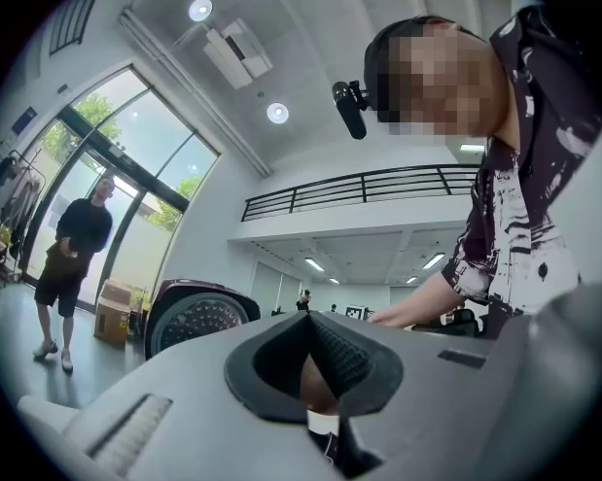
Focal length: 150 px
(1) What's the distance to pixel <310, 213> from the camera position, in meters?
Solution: 2.64 metres.
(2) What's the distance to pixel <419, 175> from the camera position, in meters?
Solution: 2.12 metres.
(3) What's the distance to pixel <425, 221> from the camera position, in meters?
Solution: 1.72 metres.
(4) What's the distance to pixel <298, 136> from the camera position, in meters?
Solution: 3.98 metres.
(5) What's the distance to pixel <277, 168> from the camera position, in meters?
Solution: 4.21 metres.
